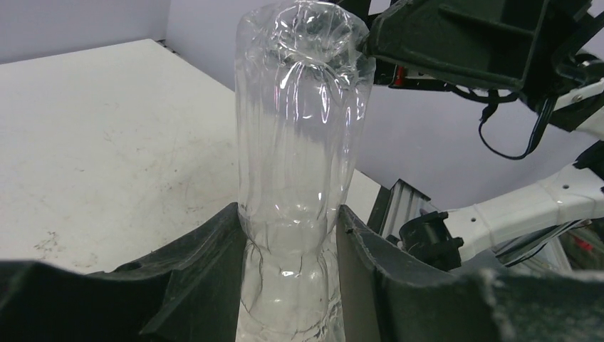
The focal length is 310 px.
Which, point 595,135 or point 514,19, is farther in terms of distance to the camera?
point 595,135

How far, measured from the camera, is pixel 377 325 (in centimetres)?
6.0

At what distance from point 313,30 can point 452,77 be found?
0.220 feet

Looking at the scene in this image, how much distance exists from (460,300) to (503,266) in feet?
2.727

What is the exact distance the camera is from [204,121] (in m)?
0.644

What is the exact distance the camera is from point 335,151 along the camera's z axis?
0.121 meters

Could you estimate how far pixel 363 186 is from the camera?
2.338ft

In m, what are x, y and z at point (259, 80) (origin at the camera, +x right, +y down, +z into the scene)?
(-0.014, -0.033, 0.109)

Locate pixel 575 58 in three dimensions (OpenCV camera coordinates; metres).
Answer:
(0.209, -0.088, 0.231)

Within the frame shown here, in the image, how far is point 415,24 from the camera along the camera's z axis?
11.9cm

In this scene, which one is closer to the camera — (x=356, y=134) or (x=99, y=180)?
(x=356, y=134)

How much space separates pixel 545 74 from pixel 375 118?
0.495 m

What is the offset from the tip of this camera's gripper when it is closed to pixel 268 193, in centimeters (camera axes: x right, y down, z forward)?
(-0.7, -1.0, -2.8)

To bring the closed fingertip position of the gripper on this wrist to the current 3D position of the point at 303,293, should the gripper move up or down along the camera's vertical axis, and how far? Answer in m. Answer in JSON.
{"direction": "down", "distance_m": 0.036}

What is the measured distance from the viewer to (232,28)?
2.496 ft

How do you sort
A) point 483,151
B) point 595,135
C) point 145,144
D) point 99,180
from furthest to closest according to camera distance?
point 483,151
point 145,144
point 99,180
point 595,135

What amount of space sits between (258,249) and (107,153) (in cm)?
46.7

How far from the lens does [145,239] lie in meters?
0.416

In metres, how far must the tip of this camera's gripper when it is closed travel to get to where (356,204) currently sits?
0.525

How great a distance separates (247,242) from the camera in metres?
0.134

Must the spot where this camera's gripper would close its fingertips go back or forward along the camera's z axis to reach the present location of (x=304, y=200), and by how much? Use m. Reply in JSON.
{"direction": "back", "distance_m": 0.026}

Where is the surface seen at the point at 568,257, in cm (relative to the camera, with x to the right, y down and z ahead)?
(90.9, 28.0, 103.0)

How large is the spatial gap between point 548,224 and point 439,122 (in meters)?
0.326

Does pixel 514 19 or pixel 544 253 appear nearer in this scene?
pixel 514 19

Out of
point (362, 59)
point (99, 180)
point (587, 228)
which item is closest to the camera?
point (362, 59)

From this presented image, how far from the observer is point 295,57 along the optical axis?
10.7cm

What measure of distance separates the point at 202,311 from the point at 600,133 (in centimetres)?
38.1
